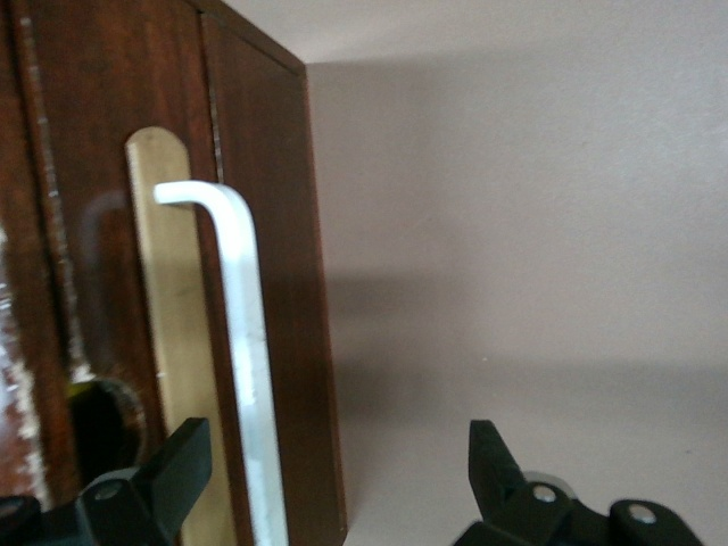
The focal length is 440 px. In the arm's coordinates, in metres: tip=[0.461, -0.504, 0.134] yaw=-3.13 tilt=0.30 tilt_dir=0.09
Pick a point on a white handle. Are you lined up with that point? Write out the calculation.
White handle: pixel (229, 211)
Going straight down, the gripper lands at: (414, 345)
Offset right in the image ~ -0.035 m
Offset up in the image ~ 0.086 m
Image right, in the arm's axes = (cos(yaw), sin(yaw)) = (cos(-3.13), sin(-3.13)) = (-1.000, -0.012)
Image up, in the arm's axes = (-sin(yaw), cos(yaw)) = (0.012, -1.000)
Move = offset right * image right + offset up * image up = -0.035 * (-1.000, -0.012) + 0.086 * (0.012, -1.000) = (0.036, -0.086) m
Target = tip + move = (0.461, -0.504) + (0.036, -0.086) = (0.497, -0.590) m
Distance to move = sqrt(0.036**2 + (-0.086)**2) = 0.093 m
Lined up (within 0.02 m)? 0.093 >= 0.02, so no
